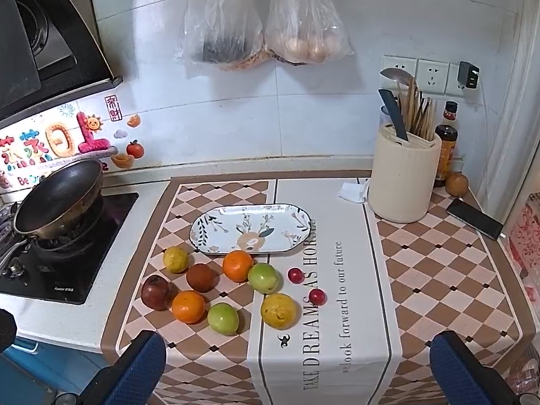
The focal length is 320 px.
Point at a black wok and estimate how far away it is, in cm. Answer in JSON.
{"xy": [54, 206], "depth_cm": 74.0}
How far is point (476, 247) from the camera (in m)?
0.67
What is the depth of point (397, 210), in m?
0.72
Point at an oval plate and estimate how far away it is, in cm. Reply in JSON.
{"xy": [258, 229], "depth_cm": 73.3}
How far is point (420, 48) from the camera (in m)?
0.64
